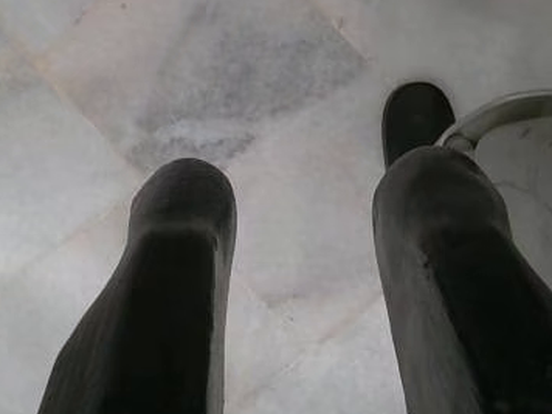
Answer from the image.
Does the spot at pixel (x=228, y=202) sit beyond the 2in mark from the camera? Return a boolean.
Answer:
true
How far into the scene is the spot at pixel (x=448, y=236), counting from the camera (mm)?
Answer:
Approximately 76mm.
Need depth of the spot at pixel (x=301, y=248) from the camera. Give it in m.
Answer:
0.621m or so.
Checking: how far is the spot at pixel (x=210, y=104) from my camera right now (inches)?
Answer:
I'd estimate 23.7in.
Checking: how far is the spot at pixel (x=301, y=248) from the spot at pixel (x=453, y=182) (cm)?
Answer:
Roughly 53.7cm in a straight line.
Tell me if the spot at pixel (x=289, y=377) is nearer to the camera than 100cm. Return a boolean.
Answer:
true
